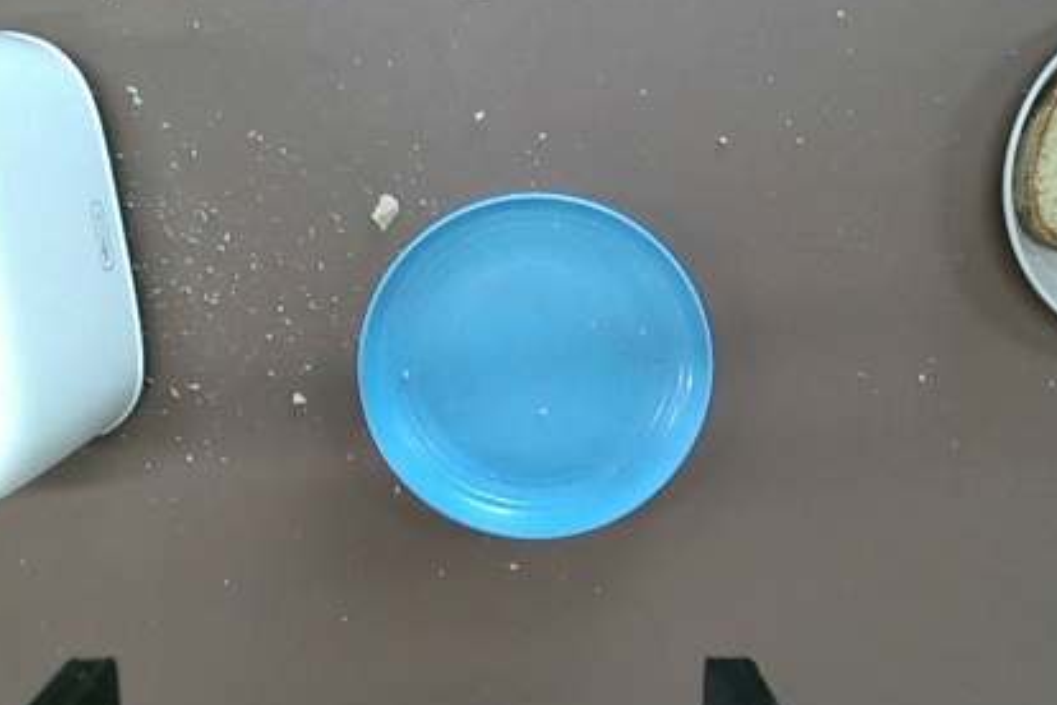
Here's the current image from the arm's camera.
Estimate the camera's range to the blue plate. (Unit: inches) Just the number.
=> 22.4
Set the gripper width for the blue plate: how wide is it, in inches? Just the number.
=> 7.8
